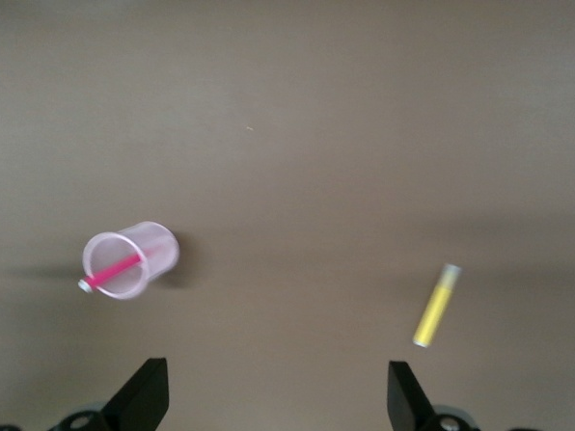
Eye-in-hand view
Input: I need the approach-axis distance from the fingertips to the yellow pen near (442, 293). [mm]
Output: 369
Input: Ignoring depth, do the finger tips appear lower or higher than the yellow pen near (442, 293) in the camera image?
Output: lower
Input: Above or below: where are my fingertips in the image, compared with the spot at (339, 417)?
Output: above
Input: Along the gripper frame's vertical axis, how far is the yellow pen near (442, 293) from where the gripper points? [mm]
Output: 72 down
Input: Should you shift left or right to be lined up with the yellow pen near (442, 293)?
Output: right
